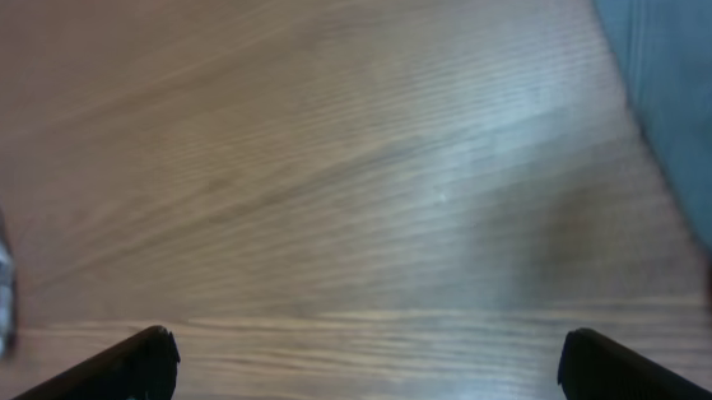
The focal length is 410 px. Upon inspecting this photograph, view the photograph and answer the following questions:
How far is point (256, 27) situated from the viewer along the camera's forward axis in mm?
328

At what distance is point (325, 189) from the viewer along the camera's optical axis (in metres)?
0.319

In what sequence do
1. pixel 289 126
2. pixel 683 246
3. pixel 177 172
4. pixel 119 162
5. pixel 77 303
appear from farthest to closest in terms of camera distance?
1. pixel 77 303
2. pixel 119 162
3. pixel 177 172
4. pixel 289 126
5. pixel 683 246

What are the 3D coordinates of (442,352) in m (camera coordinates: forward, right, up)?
(0.296, 0.063, -0.109)

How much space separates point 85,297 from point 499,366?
1.381ft

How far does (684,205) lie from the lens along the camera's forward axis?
21.9 cm

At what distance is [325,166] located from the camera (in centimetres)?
31.7

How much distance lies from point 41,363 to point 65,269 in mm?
133

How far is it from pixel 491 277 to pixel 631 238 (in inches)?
3.41

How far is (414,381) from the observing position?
0.307 metres

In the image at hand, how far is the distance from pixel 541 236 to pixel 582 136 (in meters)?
0.066

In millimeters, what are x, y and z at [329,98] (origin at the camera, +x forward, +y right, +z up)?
(310, -20, 76)

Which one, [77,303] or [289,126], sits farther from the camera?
[77,303]

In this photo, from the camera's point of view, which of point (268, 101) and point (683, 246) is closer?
point (683, 246)

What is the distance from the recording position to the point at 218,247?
36.7 centimetres

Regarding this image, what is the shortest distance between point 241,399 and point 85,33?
379 mm

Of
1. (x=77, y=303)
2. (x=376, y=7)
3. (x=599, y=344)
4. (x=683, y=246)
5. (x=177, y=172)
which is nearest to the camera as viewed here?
(x=599, y=344)

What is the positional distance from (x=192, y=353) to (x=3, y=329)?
27.5 cm

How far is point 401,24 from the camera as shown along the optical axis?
28.2cm

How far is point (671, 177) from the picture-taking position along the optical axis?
220mm

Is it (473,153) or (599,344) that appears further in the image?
(473,153)

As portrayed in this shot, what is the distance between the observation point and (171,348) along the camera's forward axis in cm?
9.6

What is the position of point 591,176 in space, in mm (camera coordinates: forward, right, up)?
(246, 143, 14)
